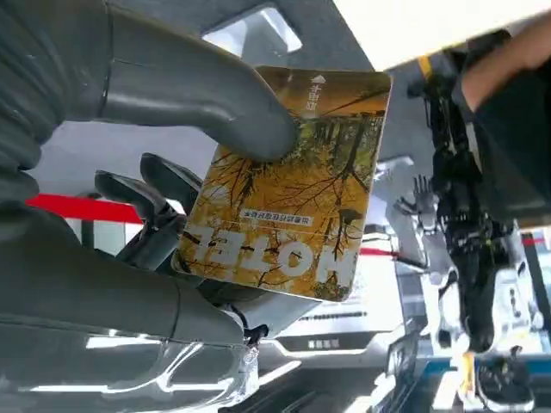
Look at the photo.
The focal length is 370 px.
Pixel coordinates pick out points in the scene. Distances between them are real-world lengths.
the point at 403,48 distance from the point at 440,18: 0.06 meters
